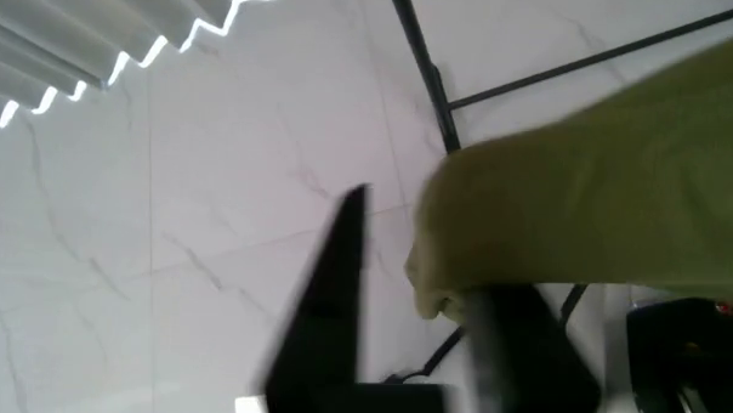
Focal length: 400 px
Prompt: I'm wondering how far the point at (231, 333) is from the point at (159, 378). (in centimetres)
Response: Close to 25.2 centimetres.

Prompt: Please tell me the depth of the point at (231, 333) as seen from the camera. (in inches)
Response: 41.4 inches, roughly.

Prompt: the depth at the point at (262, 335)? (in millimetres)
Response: It's about 1023 millimetres away.

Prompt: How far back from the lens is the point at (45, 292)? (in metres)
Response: About 1.286 metres from the camera.

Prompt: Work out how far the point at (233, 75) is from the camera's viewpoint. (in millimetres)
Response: 1257 millimetres or so.

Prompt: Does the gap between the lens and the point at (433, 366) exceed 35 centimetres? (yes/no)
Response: yes

